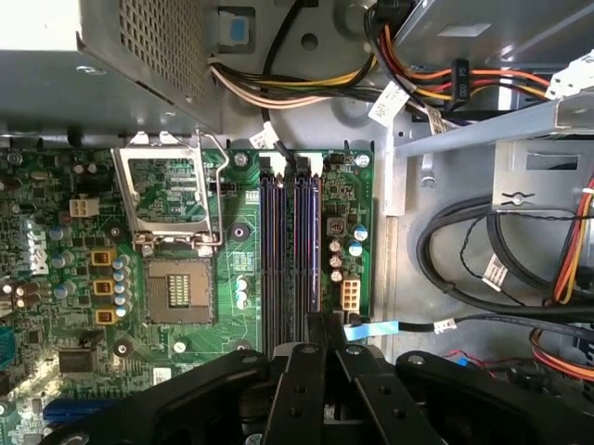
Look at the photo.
[INFO] the ram @ x=317, y=245 distance from lens: 7.8 inches
[INFO] lens-to-surface at x=575, y=423 distance: 3.1 inches
[INFO] the surface at x=510, y=168 observed depth: 7.0 inches
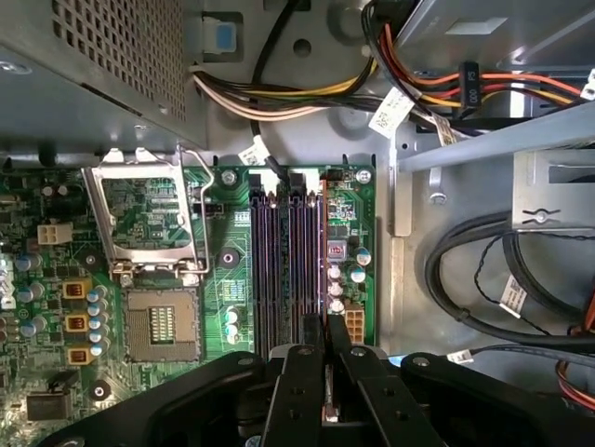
[INFO] the open socket @ x=164, y=321 distance from lens: 7.9 inches
[INFO] lens-to-surface at x=269, y=46 distance: 7.8 inches
[INFO] the surface at x=437, y=380 observed depth: 4.0 inches
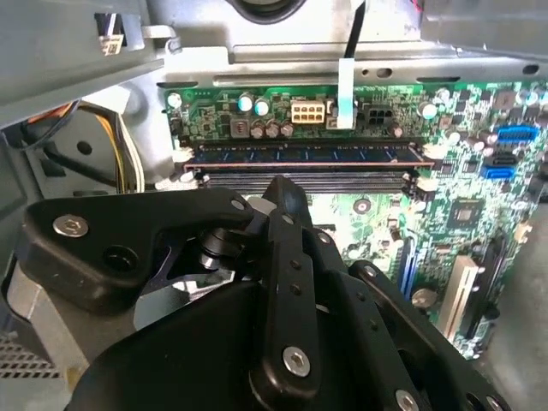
[INFO] the ram @ x=304, y=155 distance from lens: 7.5 inches
[INFO] lens-to-surface at x=222, y=20 distance: 7.6 inches
[INFO] the surface at x=425, y=331 observed depth: 3.7 inches
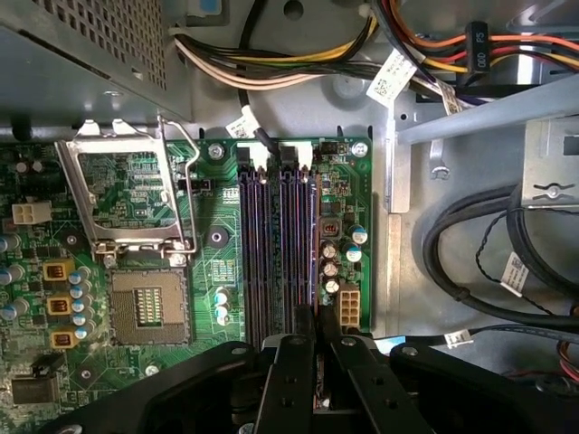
[INFO] the ram @ x=314, y=237 distance from lens: 7.0 inches
[INFO] lens-to-open processor socket @ x=146, y=308 distance: 7.4 inches
[INFO] the white connector @ x=350, y=306 observed depth: 7.1 inches
